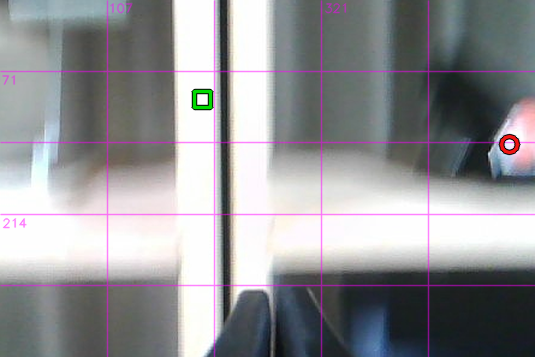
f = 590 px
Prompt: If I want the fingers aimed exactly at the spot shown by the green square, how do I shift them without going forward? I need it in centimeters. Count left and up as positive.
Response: [+2.9, +0.6]

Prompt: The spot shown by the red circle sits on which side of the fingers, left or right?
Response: right

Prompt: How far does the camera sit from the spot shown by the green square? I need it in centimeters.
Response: 27.5

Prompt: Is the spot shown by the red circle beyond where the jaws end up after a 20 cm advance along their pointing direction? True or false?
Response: True

